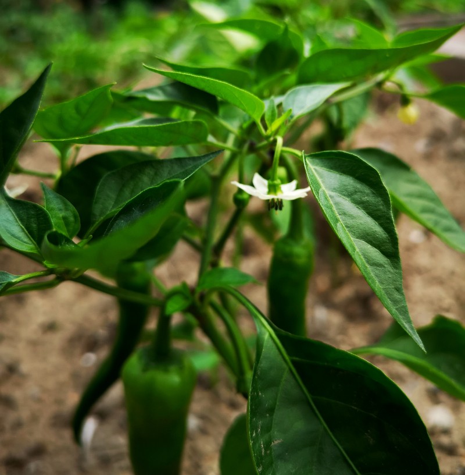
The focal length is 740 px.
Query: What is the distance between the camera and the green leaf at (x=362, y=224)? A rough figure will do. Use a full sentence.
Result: The distance from the camera to the green leaf at (x=362, y=224) comes out to 211 millimetres.
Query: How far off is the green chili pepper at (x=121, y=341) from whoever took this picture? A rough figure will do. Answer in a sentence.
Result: The green chili pepper at (x=121, y=341) sits 324 millimetres from the camera.
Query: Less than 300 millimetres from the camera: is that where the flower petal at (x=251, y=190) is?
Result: Yes.
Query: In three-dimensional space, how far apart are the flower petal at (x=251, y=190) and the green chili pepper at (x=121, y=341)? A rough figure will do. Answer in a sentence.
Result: The 3D distance between the flower petal at (x=251, y=190) and the green chili pepper at (x=121, y=341) comes to 124 millimetres.
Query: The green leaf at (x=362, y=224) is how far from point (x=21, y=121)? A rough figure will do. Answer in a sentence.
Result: The distance from point (x=21, y=121) to the green leaf at (x=362, y=224) is 106 millimetres.
